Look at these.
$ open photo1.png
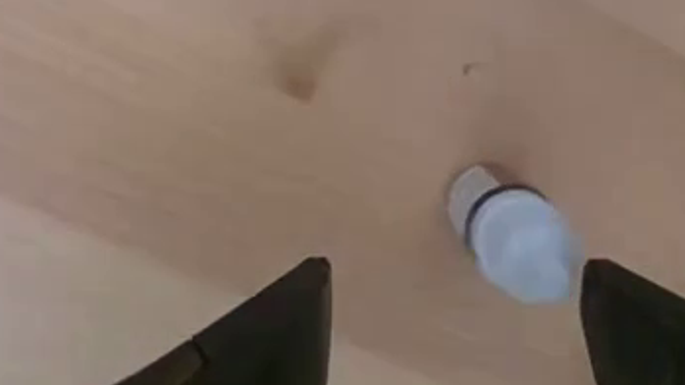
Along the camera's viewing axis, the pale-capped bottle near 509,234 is 0.112 m out.
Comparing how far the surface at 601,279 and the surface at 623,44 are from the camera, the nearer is the surface at 601,279.
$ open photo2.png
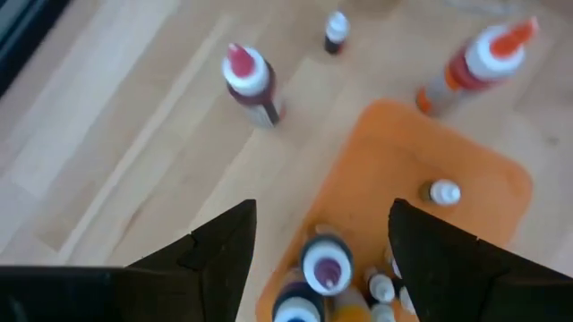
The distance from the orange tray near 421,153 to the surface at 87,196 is 0.327 m.
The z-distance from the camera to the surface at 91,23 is 0.302 m.
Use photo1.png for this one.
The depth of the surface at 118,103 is 0.138 m.
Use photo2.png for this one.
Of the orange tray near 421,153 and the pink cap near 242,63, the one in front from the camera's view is the pink cap.
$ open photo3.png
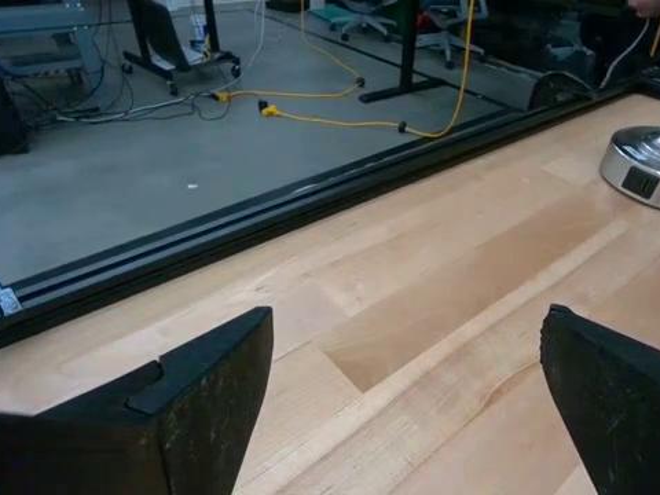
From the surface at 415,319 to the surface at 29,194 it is 2.069 m.
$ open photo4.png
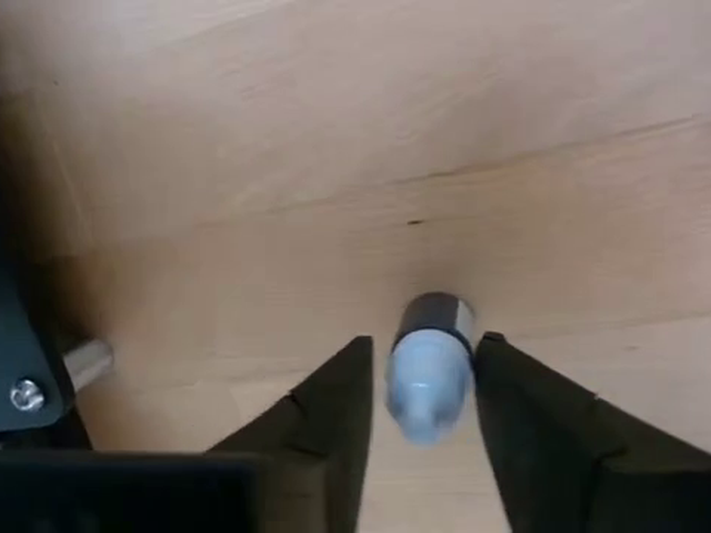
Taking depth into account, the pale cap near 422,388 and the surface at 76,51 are 0.123 m apart.
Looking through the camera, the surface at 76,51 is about 0.126 m away.
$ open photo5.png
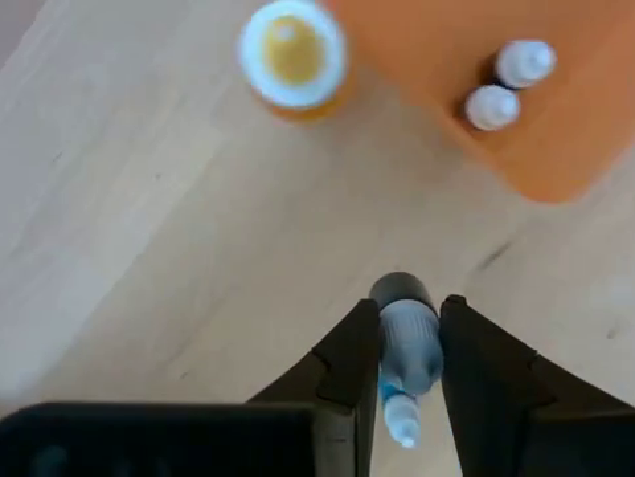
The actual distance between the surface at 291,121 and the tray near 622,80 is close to 0.162 m.
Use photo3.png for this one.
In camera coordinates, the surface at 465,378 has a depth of 0.249 m.
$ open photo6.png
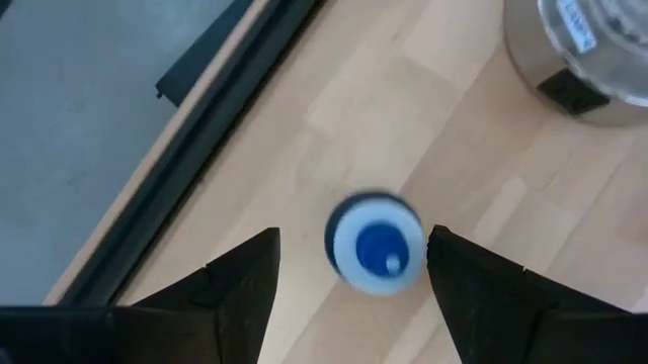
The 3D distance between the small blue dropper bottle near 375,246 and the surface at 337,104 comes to 0.119 m.
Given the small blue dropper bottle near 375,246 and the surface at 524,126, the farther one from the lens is the surface at 524,126.
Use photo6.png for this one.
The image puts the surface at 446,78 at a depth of 0.190 m.
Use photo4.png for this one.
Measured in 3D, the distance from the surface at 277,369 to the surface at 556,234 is 0.085 m.
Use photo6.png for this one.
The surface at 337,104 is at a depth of 0.193 m.
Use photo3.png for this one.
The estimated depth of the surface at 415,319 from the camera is 0.285 m.
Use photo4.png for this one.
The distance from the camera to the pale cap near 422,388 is 0.089 m.
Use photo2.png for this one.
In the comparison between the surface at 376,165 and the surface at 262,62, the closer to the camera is the surface at 262,62.
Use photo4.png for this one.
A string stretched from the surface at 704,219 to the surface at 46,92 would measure 0.170 m.
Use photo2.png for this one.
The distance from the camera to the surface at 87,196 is 0.286 m.
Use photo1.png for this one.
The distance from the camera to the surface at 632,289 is 0.085 m.
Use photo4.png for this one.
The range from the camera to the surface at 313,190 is 0.124 m.
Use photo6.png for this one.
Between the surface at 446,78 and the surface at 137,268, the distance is 0.214 m.
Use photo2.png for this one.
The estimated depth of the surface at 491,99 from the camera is 0.269 m.
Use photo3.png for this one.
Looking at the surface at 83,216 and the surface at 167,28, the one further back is the surface at 167,28.
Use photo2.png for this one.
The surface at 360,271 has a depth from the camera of 0.260 m.
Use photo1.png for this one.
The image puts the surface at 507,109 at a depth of 0.138 m.
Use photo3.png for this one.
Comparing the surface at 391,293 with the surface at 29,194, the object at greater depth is the surface at 29,194.
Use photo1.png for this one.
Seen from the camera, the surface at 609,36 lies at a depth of 0.135 m.
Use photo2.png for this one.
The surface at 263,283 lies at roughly 0.266 m from the camera.
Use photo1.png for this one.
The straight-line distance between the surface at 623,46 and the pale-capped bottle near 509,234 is 0.057 m.
